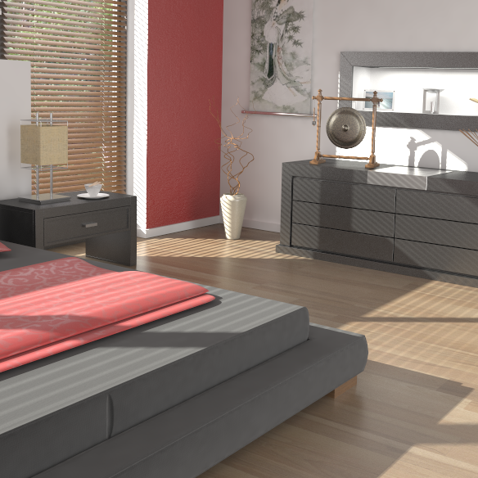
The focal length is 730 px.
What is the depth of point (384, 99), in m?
5.146
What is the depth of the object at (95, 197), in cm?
425.1
